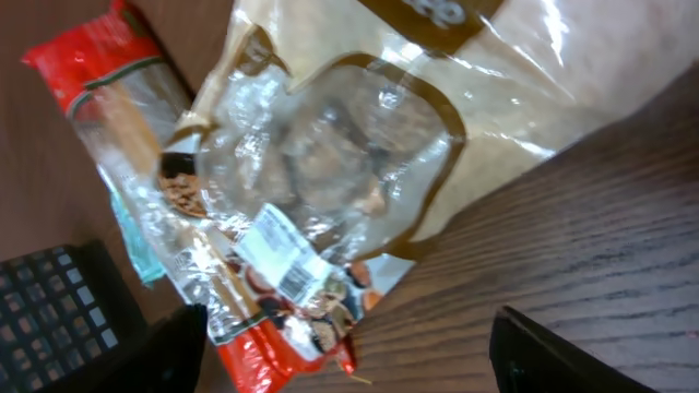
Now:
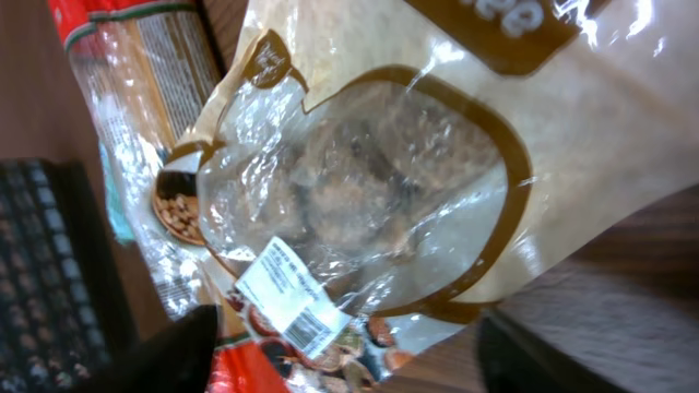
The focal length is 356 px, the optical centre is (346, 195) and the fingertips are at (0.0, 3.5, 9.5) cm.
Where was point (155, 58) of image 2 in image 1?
[140, 104]
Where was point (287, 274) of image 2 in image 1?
[279, 234]
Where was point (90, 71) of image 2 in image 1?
[91, 129]
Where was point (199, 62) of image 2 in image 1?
[176, 99]
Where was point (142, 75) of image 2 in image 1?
[133, 120]
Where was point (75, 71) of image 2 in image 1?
[80, 134]
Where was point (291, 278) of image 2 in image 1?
[282, 237]
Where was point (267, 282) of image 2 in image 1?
[261, 242]
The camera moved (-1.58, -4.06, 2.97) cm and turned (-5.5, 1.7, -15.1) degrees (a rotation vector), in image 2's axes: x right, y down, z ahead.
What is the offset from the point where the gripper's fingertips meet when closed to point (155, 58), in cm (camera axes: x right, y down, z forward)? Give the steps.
Same point in image 1: (140, 104)
Lens distortion: small
Without the rotation = (140, 104) rotated by (5.5, -1.7, 15.1) degrees = (155, 9)
Parallax in y = 9 - 58 = -49 px
Pixels from centre = 9 - 195 = -186 px
Depth = (focal length * move down - pixels from centre * move ahead) / parallax = (356 * (-4.06) - (-186) * 2.97) / (-49) = (-1445.36 - (-552.42)) / (-49) = -892.94 / (-49) = 18.2 cm
Right of the camera = (x - centre x) * depth / focal length = (155 - 346) * 18.2 / 356 = -9.8 cm
Down from the camera = (y - centre y) * depth / focal length = (58 - 195) * 18.2 / 356 = -7.0 cm
From the fingertips = (right, down, depth) - fingertips = (-9.8, -7.0, 18.2) - (0.0, 3.5, 9.5) = (-9.8, -10.5, 8.7) cm
Would closing now pinch that exact spot? no
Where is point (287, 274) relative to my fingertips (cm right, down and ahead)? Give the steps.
Same point in image 1: (279, 234)
Lens distortion: small
Without the rotation = (279, 234) rotated by (5.5, -1.7, 15.1) degrees = (265, 180)
Parallax in y = 180 - 274 = -94 px
Pixels from centre = 180 - 195 = -15 px
Depth = (focal length * move down - pixels from centre * move ahead) / parallax = (356 * (-4.06) - (-15) * 2.97) / (-94) = (-1445.36 - (-44.55)) / (-94) = -1400.81 / (-94) = 14.9 cm
Right of the camera = (x - centre x) * depth / focal length = (287 - 346) * 14.9 / 356 = -2.5 cm
Down from the camera = (y - centre y) * depth / focal length = (274 - 195) * 14.9 / 356 = 3.3 cm
From the fingertips = (right, down, depth) - fingertips = (-2.5, 3.3, 14.9) - (0.0, 3.5, 9.5) = (-2.5, -0.2, 5.4) cm
Would closing now pinch that exact spot? no
